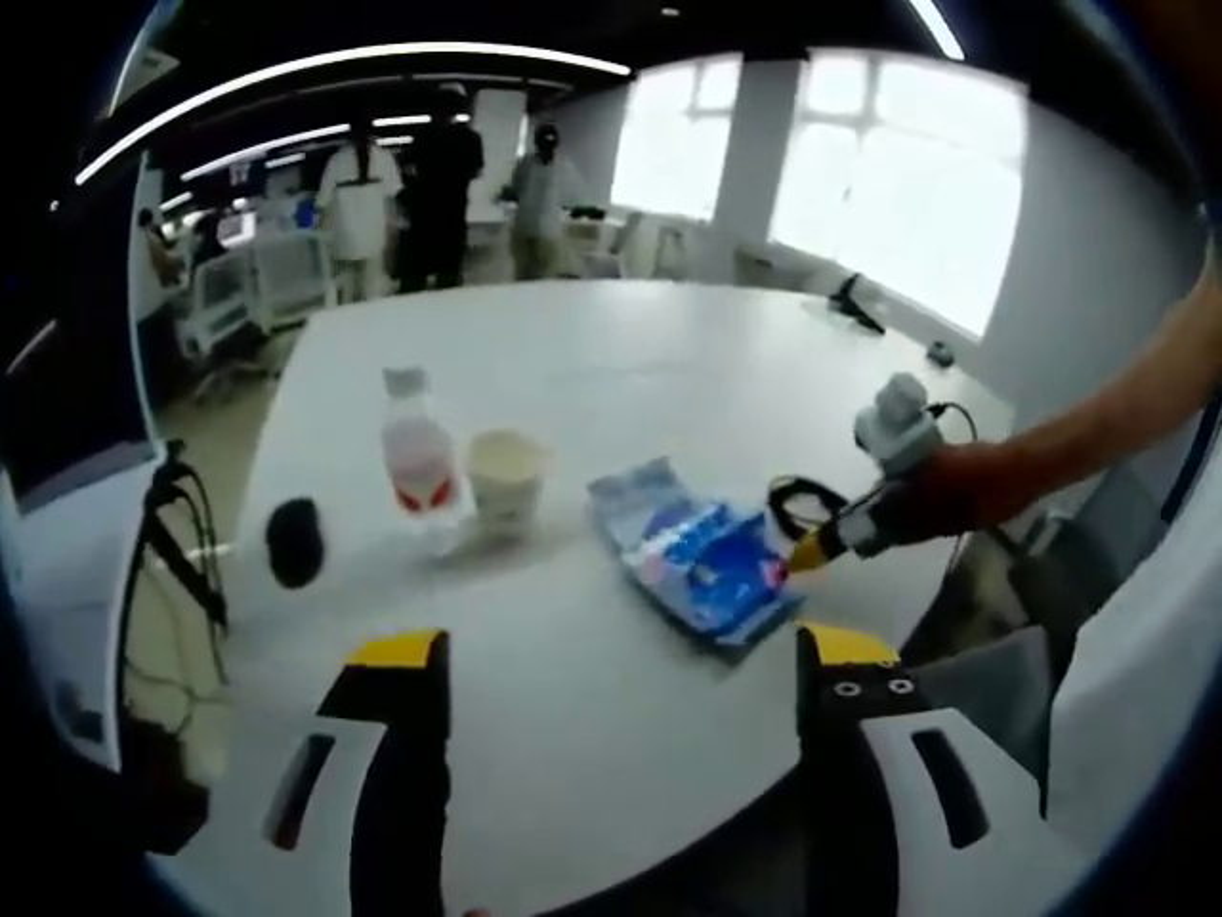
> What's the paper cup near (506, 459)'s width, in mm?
It's about 56 millimetres across.
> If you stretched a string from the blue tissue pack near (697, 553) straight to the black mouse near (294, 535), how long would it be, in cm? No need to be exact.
About 38 centimetres.
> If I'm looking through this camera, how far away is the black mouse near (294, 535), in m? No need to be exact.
Its depth is about 0.28 metres.
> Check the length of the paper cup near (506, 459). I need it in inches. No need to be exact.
4 inches.
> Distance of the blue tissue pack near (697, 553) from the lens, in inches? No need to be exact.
Roughly 14 inches from the viewpoint.
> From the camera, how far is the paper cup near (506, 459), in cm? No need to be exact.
I'd estimate 33 centimetres.
